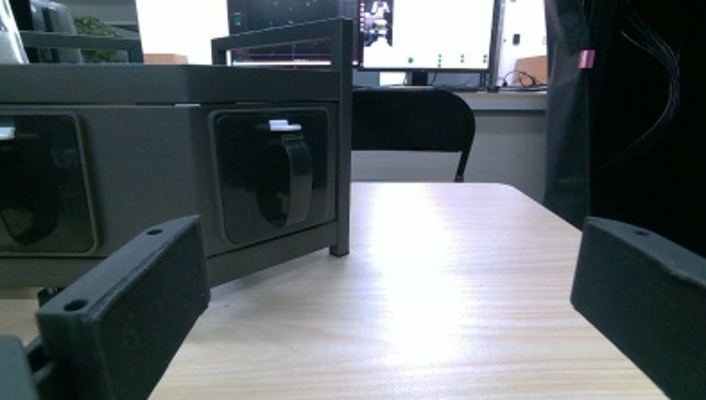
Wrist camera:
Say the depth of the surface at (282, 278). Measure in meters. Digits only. 0.232
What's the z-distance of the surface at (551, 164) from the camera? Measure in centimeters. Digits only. 130.4
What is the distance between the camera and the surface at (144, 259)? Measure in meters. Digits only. 0.072
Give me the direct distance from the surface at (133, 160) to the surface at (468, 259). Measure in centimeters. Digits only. 20.8
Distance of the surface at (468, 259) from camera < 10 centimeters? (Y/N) N.
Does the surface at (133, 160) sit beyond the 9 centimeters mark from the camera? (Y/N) Y.
